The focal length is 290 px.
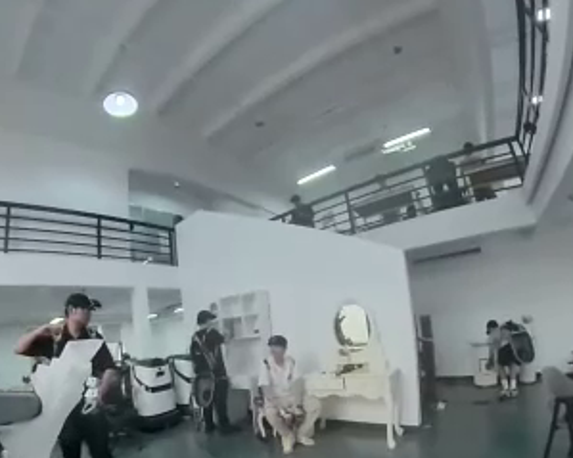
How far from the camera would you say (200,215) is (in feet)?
16.659

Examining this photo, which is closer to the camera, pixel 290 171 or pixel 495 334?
pixel 495 334

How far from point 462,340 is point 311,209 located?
3762 millimetres

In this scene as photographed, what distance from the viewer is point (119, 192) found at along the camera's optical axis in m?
5.203

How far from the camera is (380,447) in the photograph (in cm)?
240.3

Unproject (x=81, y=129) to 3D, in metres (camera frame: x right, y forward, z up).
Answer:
(-3.785, 4.886, 2.168)

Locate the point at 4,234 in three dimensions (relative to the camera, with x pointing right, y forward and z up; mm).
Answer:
(-4144, 3214, 224)

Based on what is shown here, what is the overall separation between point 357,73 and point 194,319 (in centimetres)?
589.6

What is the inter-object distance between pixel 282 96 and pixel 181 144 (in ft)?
8.223

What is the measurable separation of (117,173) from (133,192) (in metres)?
0.993

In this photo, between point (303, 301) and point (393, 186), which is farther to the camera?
point (393, 186)

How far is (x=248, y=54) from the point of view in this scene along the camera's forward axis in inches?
214.35

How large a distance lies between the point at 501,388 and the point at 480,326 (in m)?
1.113

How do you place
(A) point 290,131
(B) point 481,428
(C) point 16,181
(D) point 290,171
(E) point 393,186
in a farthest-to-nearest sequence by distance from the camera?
(D) point 290,171
(A) point 290,131
(E) point 393,186
(C) point 16,181
(B) point 481,428

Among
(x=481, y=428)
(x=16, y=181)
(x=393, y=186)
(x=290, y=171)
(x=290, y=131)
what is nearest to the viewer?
(x=481, y=428)

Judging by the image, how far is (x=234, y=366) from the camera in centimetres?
384.6

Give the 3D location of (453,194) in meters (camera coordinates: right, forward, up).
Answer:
(2.852, 4.952, 0.698)

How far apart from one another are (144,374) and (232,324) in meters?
1.563

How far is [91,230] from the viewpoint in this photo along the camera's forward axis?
4466 mm

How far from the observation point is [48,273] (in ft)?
11.100

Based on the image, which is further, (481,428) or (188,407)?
(188,407)

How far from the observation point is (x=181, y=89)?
5816 millimetres

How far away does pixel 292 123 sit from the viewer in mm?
7264
